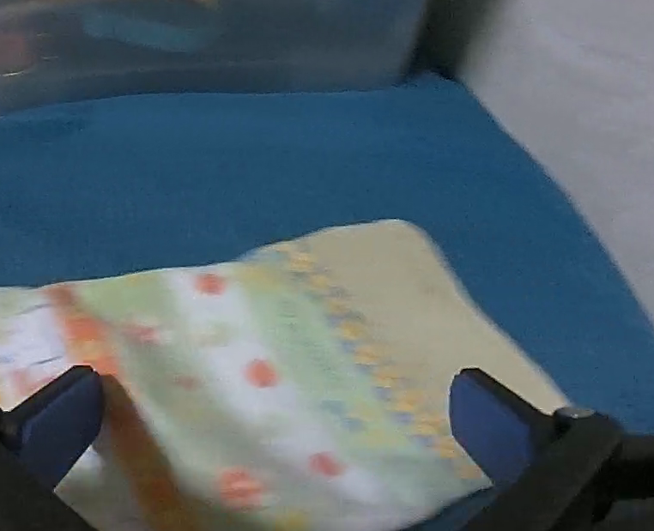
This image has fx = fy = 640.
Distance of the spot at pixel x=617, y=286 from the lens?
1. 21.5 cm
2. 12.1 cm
1
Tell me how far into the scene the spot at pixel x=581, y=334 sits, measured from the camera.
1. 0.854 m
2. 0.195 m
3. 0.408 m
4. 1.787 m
2
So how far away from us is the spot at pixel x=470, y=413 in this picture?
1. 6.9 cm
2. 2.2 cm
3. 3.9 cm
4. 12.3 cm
4
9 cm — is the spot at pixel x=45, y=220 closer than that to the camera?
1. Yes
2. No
2
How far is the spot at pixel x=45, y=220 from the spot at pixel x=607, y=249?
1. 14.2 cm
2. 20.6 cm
2
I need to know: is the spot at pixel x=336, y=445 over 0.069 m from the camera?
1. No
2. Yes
2
